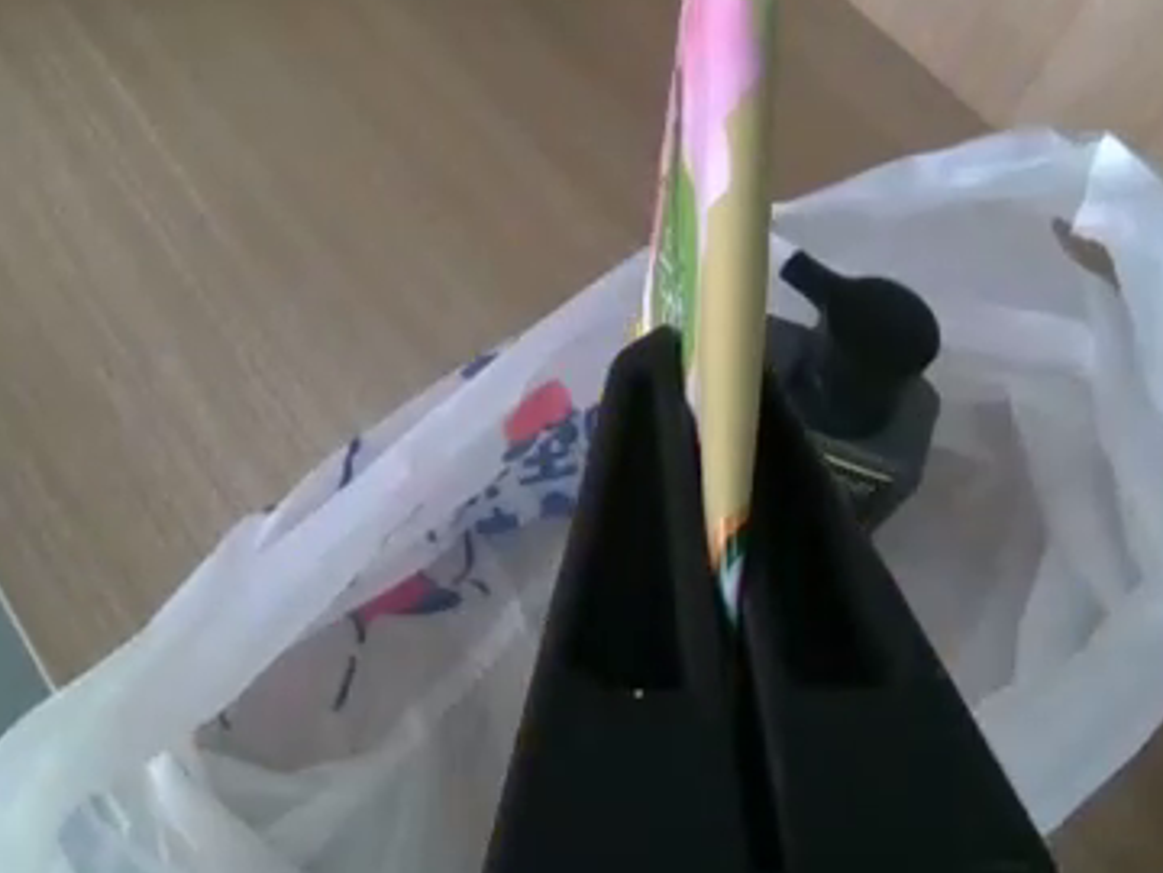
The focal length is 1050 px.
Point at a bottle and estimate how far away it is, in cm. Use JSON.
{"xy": [851, 360], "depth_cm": 26.8}
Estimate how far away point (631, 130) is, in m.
0.434
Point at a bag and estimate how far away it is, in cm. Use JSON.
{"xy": [221, 816], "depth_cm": 30.4}
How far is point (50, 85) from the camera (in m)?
0.418
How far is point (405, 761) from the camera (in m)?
0.329
